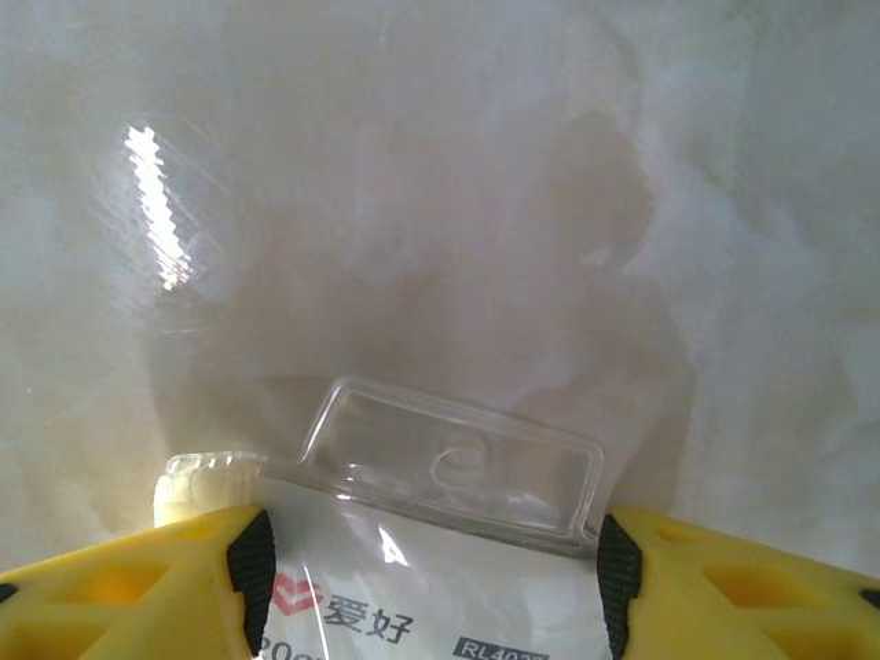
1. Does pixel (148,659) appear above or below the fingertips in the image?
below
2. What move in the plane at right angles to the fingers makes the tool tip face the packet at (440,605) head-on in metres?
0.001 metres to the right / 0.014 metres down
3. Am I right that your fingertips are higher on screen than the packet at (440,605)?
yes
